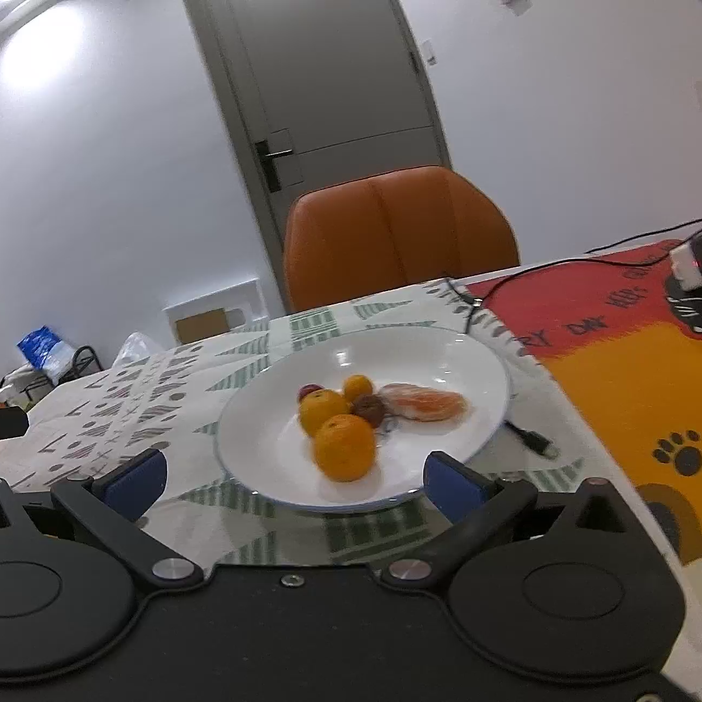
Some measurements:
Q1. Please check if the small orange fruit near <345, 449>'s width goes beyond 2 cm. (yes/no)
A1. yes

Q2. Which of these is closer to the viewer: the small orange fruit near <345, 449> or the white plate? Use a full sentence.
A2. Of the white plate and the small orange fruit near <345, 449>, the one nearer the lens is the small orange fruit.

